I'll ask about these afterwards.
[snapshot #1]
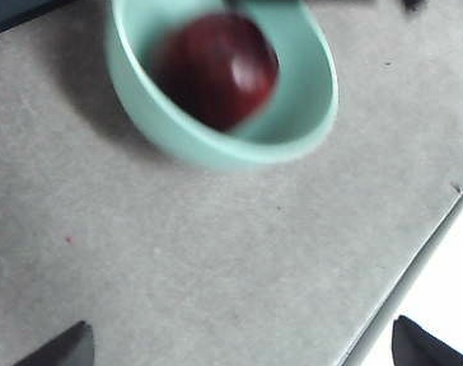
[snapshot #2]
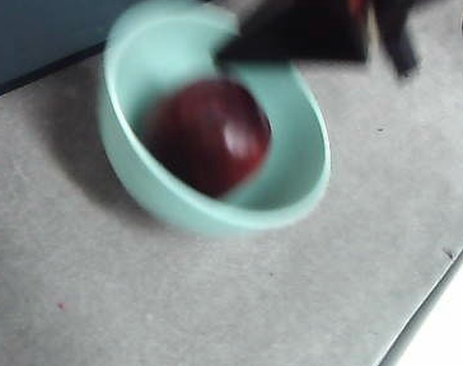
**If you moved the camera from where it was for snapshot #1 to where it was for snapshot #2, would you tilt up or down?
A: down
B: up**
B

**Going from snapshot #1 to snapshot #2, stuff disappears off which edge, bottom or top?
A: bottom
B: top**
A

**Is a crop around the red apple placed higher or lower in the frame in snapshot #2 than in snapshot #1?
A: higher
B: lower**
B

